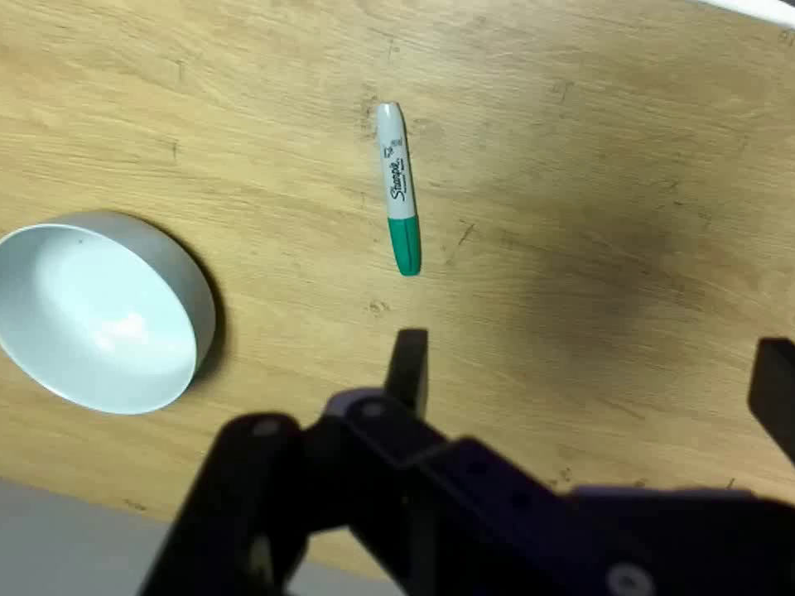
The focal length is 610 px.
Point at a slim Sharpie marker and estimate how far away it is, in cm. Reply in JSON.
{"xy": [402, 220], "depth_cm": 47.5}
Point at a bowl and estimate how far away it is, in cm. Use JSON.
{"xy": [97, 299], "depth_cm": 55.6}
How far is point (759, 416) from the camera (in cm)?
15.8
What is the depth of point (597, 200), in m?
0.465
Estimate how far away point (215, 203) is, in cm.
50.3
